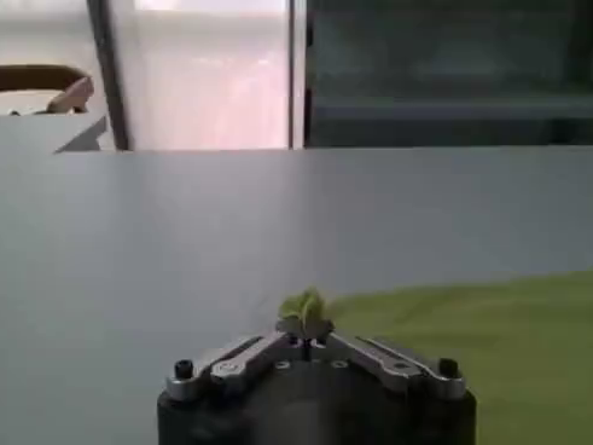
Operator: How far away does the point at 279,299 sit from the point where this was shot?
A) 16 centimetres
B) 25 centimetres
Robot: B
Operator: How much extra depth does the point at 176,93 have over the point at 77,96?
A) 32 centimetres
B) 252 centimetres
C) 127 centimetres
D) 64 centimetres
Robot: A
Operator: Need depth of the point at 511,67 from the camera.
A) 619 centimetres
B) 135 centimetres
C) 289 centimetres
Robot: B
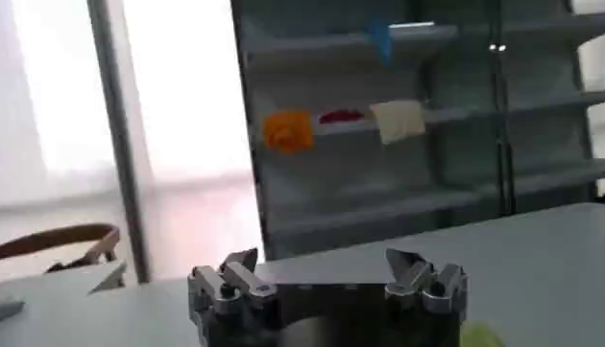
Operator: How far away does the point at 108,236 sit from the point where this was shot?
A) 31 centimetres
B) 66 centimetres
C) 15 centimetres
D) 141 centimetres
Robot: D
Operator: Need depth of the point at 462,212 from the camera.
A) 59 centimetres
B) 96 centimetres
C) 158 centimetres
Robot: C
